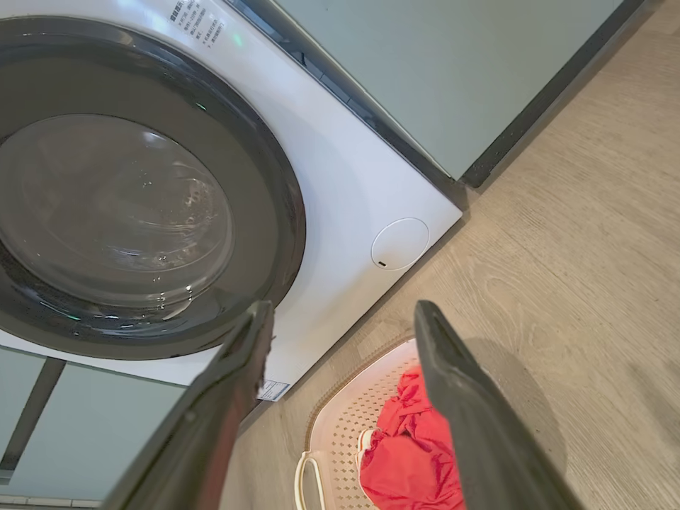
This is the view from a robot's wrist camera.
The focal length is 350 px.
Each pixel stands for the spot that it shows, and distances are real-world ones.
1. Could you work out the distance between the spot at pixel column 43, row 187 and the spot at pixel column 255, row 161?
27.1 centimeters
2. Could you work out the distance between the spot at pixel column 600, row 281 and the spot at pixel column 18, row 177?
74.1 centimeters
3. Could you work out the distance between the spot at pixel column 113, row 151 and the spot at pixel column 447, row 236?
55.2 centimeters
